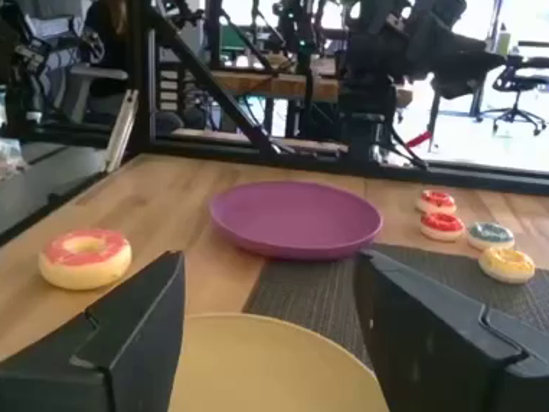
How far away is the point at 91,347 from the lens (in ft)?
0.20

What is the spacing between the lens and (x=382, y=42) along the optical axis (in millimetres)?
601

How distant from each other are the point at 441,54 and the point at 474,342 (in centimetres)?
55.1

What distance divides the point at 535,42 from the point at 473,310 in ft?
14.12

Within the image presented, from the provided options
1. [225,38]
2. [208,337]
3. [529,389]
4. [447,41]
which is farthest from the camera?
[225,38]

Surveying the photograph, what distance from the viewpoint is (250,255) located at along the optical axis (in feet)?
1.59

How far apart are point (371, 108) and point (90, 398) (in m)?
0.71

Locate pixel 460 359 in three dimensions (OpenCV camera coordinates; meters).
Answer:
(0.027, 0.022, 0.070)

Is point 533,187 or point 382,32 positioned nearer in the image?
point 382,32

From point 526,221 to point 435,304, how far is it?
62.7 cm

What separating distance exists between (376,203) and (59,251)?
0.41 metres

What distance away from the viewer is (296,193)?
61.8cm

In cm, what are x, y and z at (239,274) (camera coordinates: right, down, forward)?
(-3.4, 6.6, 45.0)

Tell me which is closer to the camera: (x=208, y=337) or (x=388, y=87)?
(x=208, y=337)

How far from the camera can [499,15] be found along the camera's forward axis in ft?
12.12

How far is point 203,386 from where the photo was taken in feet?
0.94

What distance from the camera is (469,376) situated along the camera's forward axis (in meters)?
0.07

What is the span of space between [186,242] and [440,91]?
0.36 meters

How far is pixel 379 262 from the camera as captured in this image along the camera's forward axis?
99 millimetres

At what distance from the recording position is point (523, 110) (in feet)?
12.70

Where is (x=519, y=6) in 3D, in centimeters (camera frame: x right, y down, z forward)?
(183.9, -150.7, 365.3)

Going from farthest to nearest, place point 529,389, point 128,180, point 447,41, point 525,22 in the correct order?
point 525,22 > point 128,180 > point 447,41 > point 529,389

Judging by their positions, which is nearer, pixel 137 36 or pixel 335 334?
pixel 335 334
